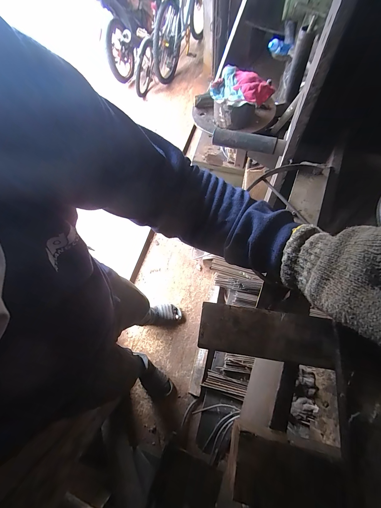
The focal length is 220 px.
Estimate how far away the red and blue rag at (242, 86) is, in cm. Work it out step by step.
Edge pixels: (213, 82), (273, 94)
Physical span ≈ 15.4 cm
Span in pixels = √((273 − 213)² + (94 − 82)²) = 61 px
Distance = focal length × physical span ÷ span in pixels = 220 × 15.4 ÷ 61 = 55.5 cm
